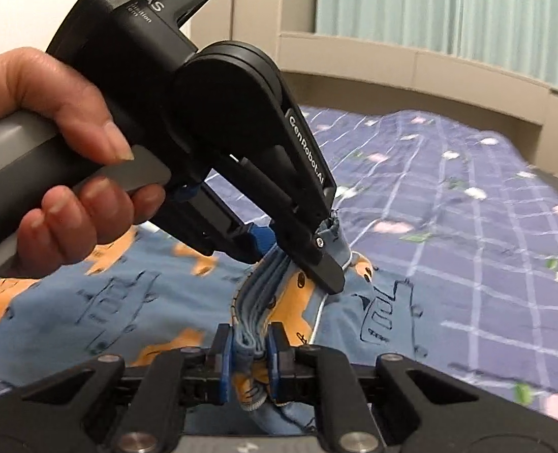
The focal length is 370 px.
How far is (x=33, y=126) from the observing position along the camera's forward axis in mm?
116

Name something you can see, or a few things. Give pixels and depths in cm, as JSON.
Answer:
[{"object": "pants", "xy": [122, 296], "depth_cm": 28.0}]

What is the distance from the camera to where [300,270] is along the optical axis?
0.197 metres

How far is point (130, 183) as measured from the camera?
14.2 centimetres

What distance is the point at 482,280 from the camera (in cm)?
35.2

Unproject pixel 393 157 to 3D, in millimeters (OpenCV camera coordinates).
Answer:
(250, -150, 786)

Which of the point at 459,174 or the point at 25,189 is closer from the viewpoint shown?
the point at 25,189

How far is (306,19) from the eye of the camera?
80.98 inches

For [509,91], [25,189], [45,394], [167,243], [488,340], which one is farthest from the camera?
[509,91]

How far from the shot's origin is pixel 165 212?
0.648 feet

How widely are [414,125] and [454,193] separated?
580 millimetres

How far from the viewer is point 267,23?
1.791 metres

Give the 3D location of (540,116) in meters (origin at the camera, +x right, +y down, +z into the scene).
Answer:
(1.262, -0.538, 1.433)

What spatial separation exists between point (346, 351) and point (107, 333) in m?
0.172

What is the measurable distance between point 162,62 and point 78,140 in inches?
1.67

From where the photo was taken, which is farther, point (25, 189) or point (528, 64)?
point (528, 64)

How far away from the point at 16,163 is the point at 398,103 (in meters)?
1.950

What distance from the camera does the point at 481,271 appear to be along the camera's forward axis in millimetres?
367
